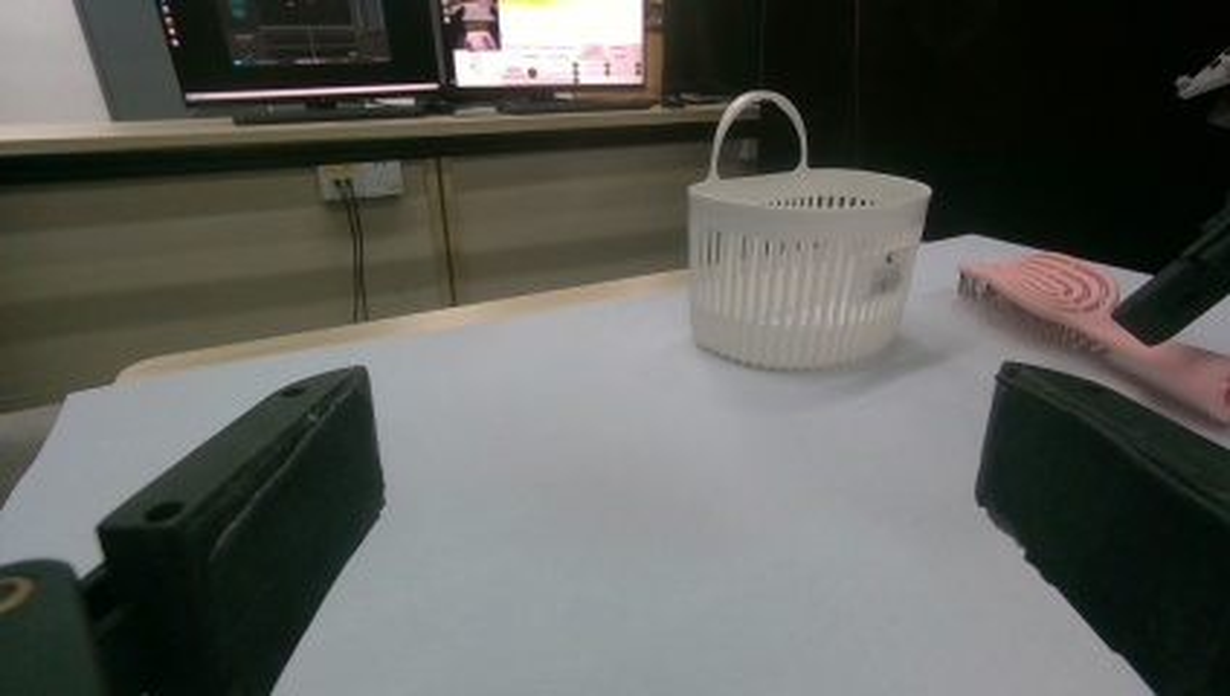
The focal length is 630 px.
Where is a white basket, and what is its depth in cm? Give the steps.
Position in the image: (810, 268)
Opposite edges: (689, 212), (916, 263)
Size in the image = √((916 − 689)² + (263 − 212)²) = 233 px
Actual size ≈ 14.2 cm
Distance = focal length × actual size / size in the image = 630 × 14.2 / 233 = 38.4 cm
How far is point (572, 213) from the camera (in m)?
1.617
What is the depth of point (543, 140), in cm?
149.8
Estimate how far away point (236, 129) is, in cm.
123.3
